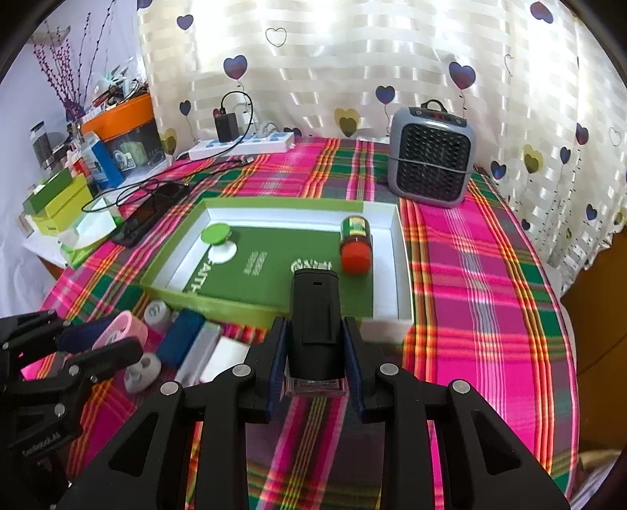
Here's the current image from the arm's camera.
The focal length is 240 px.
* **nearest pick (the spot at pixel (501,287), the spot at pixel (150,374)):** spot at pixel (150,374)
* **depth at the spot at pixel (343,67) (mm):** 379
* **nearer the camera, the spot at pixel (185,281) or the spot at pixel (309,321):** spot at pixel (309,321)
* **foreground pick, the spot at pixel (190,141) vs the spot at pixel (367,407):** spot at pixel (367,407)
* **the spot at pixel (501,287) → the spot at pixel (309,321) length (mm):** 227
